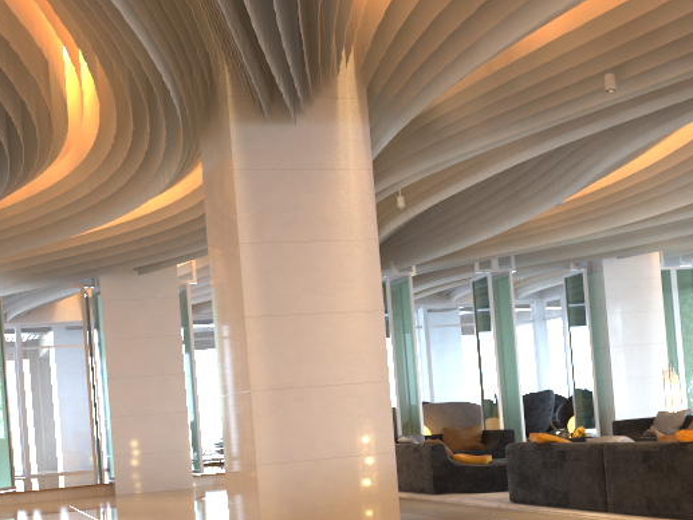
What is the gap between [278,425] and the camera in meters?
10.00

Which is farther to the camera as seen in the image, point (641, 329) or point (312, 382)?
point (641, 329)

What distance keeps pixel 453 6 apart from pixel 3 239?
9401mm

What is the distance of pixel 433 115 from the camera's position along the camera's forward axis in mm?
11948

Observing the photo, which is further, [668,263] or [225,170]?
[668,263]

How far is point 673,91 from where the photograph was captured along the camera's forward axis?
1056 centimetres

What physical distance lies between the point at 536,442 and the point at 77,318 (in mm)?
17091

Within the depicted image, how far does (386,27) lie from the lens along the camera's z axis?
31.3 ft

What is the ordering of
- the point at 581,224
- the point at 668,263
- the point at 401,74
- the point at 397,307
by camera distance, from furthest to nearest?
1. the point at 668,263
2. the point at 397,307
3. the point at 581,224
4. the point at 401,74

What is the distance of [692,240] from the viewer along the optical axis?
20485 millimetres

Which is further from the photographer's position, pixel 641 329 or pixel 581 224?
pixel 641 329

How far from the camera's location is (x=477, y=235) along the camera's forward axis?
18493 mm

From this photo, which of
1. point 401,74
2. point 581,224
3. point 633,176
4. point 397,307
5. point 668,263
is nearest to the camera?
point 401,74

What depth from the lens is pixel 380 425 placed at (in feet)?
33.7

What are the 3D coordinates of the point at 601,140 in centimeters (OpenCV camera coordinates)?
(274, -128, 1288)

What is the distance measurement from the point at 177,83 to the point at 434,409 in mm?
15582

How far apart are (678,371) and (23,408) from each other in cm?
1380

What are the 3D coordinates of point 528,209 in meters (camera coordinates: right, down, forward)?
(2.54, -0.69, 16.62)

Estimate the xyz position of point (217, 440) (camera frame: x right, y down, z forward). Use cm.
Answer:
(-296, 414, 2717)

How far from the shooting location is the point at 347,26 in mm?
10255

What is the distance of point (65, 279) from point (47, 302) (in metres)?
3.51

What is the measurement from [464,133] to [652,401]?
1188cm

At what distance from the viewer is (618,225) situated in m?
17.9
